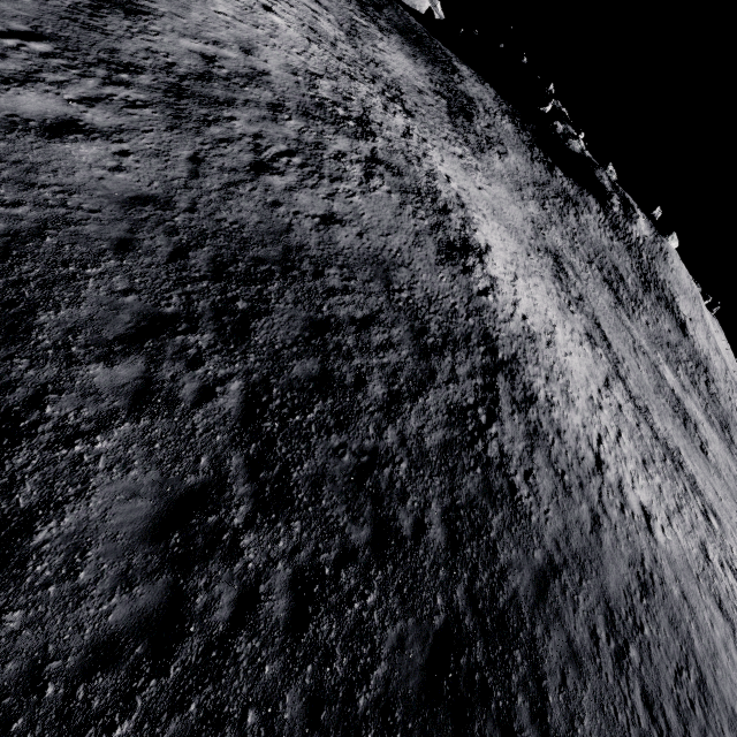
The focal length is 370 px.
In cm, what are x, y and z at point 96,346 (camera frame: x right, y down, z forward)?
(-549, -45, 743)

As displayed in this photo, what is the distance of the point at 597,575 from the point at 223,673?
10.9 metres

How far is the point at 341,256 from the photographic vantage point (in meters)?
13.3

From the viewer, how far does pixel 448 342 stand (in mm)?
14141

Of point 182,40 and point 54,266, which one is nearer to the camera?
point 54,266

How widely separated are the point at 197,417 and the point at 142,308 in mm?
2927

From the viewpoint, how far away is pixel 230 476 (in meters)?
7.41

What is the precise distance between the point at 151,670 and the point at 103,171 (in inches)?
443

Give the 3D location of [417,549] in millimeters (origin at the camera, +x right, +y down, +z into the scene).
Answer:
(1134, 4203, 8539)

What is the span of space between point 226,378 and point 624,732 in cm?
1242

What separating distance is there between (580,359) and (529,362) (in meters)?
8.74

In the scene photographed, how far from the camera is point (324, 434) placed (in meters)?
9.01

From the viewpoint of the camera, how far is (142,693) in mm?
5203

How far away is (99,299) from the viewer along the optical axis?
26.1 feet

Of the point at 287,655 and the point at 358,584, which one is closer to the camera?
the point at 287,655

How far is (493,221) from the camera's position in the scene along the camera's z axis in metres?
30.5

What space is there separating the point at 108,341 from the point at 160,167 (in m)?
6.34

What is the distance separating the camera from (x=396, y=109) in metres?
30.0

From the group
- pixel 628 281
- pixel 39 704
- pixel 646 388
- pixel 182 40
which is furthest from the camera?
pixel 628 281

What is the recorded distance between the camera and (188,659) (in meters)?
5.63

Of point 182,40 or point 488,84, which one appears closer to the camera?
point 182,40

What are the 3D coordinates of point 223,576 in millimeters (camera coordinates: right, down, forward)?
(-2522, 3627, 6430)

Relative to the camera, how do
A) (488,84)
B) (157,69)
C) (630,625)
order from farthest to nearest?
(488,84) → (157,69) → (630,625)
